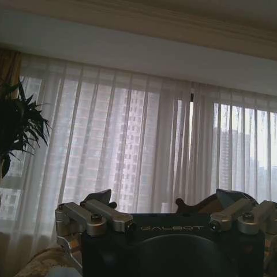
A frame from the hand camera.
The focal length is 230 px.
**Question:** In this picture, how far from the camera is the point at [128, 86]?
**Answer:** 8.9 ft

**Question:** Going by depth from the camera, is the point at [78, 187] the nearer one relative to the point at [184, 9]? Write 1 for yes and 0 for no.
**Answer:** 0

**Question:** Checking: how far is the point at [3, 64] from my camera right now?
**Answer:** 8.0 ft

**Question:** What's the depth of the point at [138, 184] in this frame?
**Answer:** 8.2 ft

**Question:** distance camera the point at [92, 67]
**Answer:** 8.8 ft

